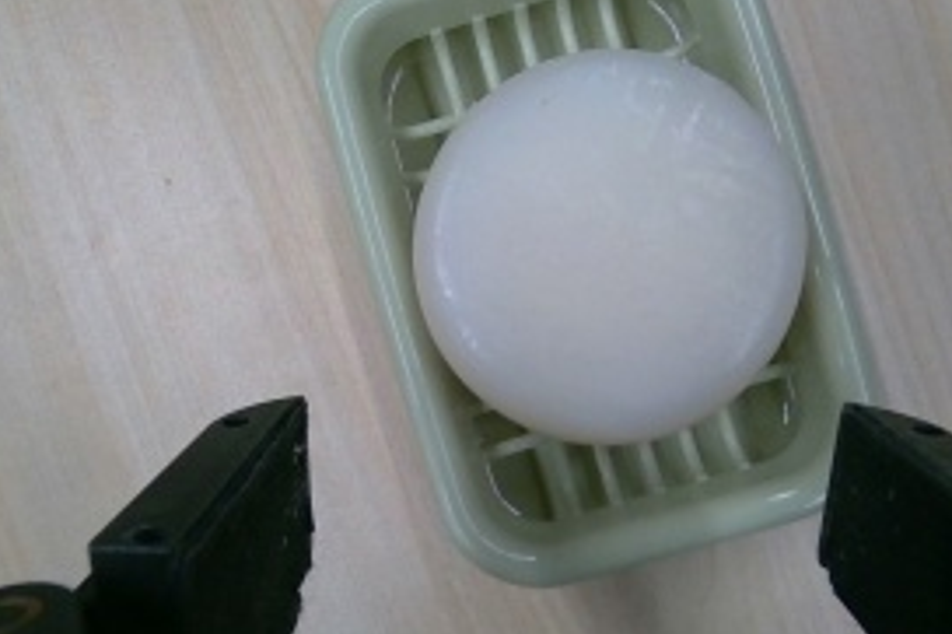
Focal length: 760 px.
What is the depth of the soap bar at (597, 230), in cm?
12.6
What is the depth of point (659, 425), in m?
0.125
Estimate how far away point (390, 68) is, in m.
0.155
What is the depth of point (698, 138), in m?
0.121
